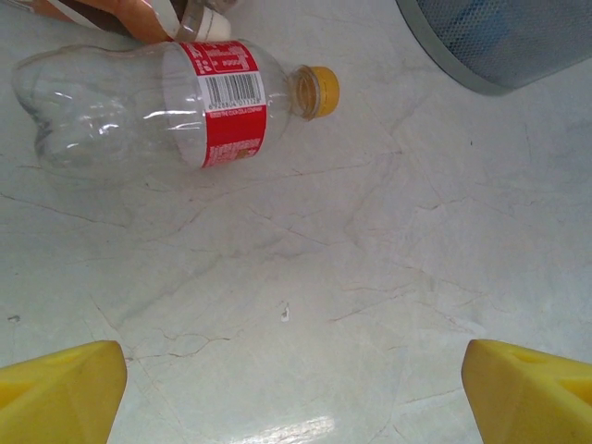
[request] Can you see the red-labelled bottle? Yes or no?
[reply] yes
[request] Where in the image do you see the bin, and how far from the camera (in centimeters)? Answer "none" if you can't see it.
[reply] (x=499, y=42), 29.2 cm
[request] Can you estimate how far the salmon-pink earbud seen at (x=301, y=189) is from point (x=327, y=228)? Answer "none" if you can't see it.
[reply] none
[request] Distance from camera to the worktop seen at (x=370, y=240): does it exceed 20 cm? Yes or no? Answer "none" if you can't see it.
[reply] yes
